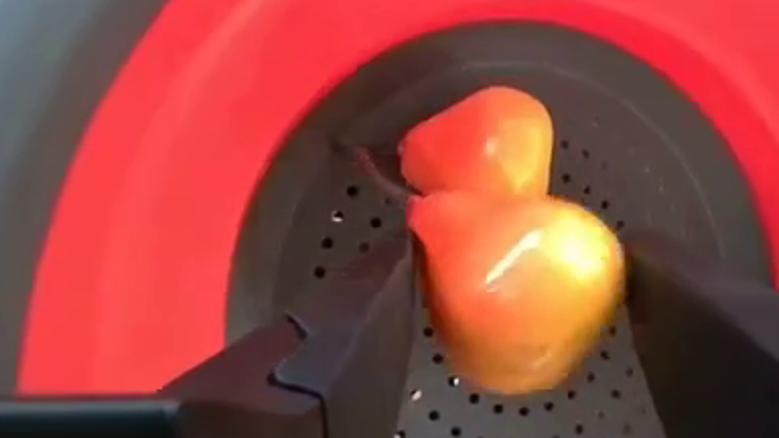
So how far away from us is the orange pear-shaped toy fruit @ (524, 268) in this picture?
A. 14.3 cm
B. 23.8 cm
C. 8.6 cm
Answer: C
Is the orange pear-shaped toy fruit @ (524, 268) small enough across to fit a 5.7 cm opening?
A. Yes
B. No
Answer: A
